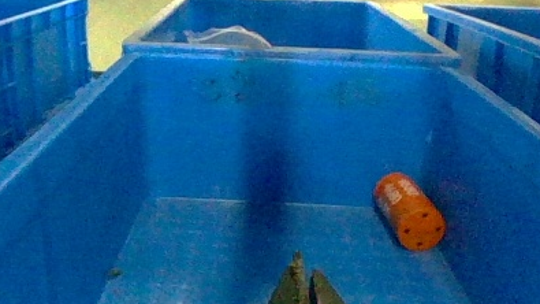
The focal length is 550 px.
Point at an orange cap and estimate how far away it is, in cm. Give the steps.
Location: (416, 222)
Edge pixels: (391, 222), (428, 200)
Apparent size = √((428 − 391)² + (222 − 200)²) = 43 px
Real size ≈ 3.9 cm
Depth = focal length × real size / apparent size = 550 × 3.9 / 43 = 49.9 cm
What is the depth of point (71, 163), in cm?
34.0
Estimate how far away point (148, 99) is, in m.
0.541
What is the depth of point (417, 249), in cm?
50.0
